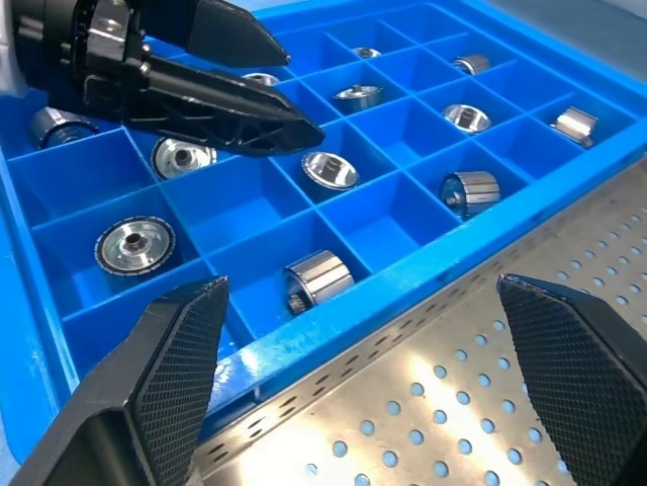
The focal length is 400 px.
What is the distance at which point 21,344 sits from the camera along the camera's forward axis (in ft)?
0.399

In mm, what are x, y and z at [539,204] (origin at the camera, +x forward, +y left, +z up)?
(189, -106, 18)

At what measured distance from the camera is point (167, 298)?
8.2 centimetres

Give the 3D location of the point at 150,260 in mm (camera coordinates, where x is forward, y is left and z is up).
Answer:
(180, 76, -9)

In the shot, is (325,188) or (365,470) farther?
(325,188)

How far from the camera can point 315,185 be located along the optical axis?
0.228m

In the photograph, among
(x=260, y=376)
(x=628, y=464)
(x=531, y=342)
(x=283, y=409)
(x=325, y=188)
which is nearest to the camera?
(x=628, y=464)

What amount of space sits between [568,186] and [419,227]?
77mm

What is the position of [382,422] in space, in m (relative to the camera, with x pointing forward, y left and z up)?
(0.176, -0.029, -0.081)

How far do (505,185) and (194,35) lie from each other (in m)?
0.188

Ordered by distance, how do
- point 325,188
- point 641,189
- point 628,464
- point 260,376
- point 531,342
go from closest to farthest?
point 628,464
point 531,342
point 260,376
point 325,188
point 641,189

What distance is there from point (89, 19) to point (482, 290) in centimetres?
21.7

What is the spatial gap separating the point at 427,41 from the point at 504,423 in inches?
12.24

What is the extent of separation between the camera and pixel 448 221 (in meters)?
0.206

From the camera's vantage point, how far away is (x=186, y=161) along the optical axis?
0.222 metres

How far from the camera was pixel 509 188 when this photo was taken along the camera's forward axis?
0.758 ft

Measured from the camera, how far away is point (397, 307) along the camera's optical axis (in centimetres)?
15.7

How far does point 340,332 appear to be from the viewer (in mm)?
137

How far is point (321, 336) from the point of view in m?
0.135

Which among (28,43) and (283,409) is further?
(283,409)

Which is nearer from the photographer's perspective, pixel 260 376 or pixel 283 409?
pixel 260 376

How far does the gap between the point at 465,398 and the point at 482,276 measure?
2.43 inches

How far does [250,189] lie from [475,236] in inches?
4.99
